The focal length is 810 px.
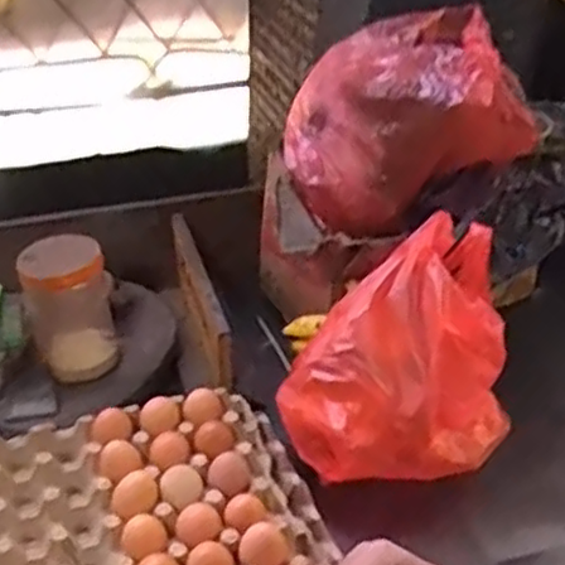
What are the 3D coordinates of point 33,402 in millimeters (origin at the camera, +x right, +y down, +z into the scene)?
(-282, 136, 896)

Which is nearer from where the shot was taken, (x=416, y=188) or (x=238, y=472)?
(x=238, y=472)

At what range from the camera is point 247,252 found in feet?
3.884

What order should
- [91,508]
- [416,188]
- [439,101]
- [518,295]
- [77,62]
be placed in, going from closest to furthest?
[91,508] → [439,101] → [416,188] → [518,295] → [77,62]

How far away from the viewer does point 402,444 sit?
83.8cm

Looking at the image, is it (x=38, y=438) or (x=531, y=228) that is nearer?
(x=38, y=438)

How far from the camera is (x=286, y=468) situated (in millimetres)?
858

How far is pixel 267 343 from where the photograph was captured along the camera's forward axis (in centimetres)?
110.5

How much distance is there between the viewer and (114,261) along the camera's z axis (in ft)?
3.763

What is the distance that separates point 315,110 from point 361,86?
6.8cm

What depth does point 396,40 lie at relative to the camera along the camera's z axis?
102.2cm

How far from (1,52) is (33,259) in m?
0.801

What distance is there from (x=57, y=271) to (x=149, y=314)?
0.509ft

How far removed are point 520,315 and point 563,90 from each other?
1.394 feet

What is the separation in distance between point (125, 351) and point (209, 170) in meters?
0.834

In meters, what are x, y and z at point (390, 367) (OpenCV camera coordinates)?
(0.111, 0.088, 0.843)

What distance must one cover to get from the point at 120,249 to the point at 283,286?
0.778ft

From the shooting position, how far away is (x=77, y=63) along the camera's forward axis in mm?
1616

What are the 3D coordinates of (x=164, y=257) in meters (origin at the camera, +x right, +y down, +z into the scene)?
(-0.176, -0.037, 1.199)

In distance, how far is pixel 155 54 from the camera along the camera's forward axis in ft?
5.468

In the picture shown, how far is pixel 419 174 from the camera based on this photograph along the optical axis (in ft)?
3.232

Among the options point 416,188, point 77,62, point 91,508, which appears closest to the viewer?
point 91,508

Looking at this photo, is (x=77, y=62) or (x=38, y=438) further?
(x=77, y=62)
